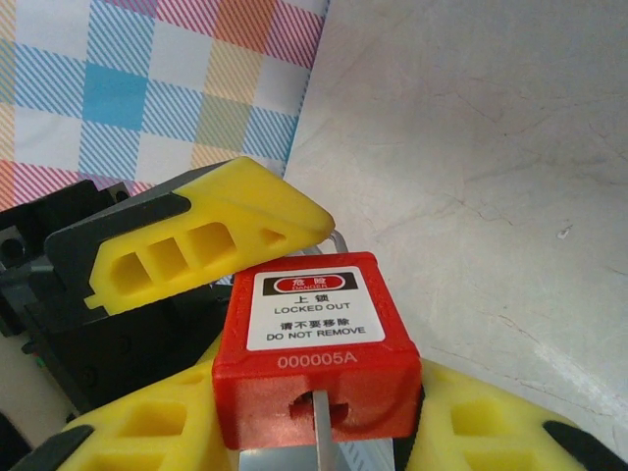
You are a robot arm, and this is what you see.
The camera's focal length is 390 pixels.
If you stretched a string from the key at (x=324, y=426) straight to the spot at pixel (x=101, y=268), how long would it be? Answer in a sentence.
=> The distance is about 0.069 meters.
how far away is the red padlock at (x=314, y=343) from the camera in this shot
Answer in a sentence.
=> It's about 0.075 meters away.
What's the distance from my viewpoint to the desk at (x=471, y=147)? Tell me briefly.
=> Depth: 0.317 meters.
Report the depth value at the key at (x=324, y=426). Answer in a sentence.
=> It's 0.070 meters away.
